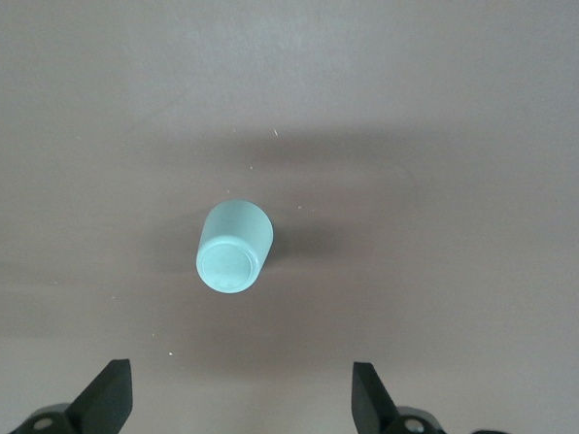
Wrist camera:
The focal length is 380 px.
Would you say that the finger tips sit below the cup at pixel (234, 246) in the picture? yes
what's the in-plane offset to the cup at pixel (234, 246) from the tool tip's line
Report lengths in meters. 0.018 m to the left, 0.031 m up
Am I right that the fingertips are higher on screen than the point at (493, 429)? yes
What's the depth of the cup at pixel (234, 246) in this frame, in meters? 0.322 m
